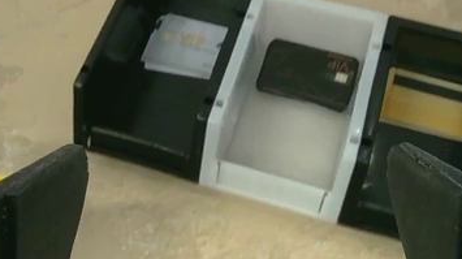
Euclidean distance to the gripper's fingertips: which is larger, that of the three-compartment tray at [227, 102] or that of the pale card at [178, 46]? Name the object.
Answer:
The pale card.
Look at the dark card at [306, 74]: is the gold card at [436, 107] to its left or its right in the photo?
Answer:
Right.
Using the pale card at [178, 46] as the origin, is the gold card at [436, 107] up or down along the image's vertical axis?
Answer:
Down.
